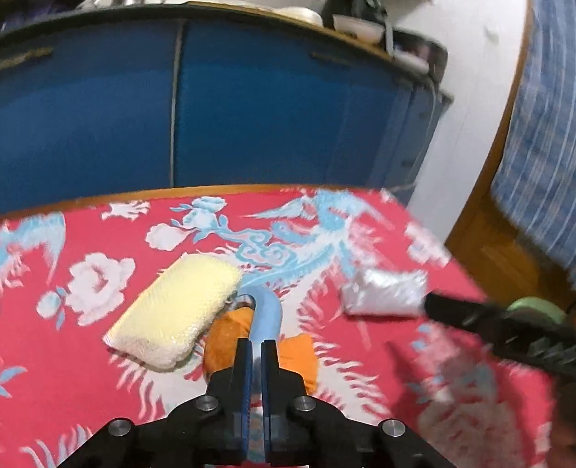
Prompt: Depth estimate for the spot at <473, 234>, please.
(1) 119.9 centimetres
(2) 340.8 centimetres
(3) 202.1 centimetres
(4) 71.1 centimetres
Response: 1

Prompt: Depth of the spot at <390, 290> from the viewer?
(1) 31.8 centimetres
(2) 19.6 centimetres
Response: 2

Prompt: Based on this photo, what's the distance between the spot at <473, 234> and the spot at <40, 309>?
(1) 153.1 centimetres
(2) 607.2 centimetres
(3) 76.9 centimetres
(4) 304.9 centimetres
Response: 1

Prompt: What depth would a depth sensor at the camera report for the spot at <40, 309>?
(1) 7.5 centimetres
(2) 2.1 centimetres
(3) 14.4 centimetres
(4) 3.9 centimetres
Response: 3

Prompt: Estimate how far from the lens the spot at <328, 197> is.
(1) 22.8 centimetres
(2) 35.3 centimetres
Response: 2

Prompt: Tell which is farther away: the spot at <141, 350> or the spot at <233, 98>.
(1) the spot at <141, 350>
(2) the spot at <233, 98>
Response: 2

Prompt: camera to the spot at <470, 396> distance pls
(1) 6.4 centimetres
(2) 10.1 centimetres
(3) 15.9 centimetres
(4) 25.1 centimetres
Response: 3

